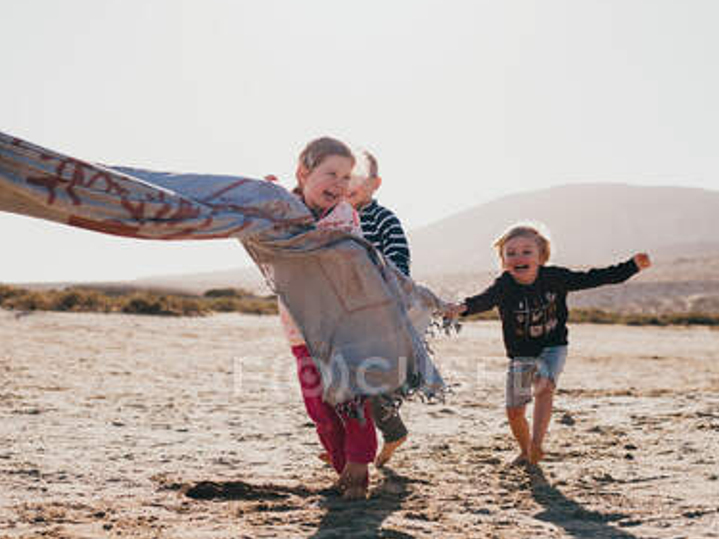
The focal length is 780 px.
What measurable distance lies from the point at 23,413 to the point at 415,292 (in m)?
3.99

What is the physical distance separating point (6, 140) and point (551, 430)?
190 inches

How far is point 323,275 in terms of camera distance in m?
4.03

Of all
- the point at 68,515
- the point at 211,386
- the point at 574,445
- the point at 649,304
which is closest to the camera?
the point at 68,515

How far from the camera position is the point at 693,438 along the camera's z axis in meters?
5.94

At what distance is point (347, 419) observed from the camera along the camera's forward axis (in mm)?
4158

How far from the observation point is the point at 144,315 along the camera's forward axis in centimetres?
1968

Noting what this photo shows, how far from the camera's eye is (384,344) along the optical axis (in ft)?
13.2

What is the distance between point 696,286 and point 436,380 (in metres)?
39.4

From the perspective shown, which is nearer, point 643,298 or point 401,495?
point 401,495

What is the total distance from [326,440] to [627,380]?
6.72m

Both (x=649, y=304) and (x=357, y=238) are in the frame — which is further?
(x=649, y=304)

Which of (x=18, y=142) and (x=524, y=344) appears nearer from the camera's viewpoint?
(x=18, y=142)

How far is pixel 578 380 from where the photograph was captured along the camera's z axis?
999cm

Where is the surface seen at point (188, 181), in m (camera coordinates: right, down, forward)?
(-0.78, -0.40, 3.61)

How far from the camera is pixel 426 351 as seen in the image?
421cm

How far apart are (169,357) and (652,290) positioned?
109 feet

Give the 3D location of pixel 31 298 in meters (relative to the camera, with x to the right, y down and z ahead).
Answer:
(-8.13, 0.72, 19.82)

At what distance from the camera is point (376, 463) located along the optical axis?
4.99 meters

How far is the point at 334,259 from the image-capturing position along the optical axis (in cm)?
401

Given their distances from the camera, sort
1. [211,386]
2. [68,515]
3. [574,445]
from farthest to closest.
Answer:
1. [211,386]
2. [574,445]
3. [68,515]

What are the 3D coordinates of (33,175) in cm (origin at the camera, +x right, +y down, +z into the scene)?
(-128, -37, 314)

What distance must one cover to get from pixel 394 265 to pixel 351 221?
362 mm
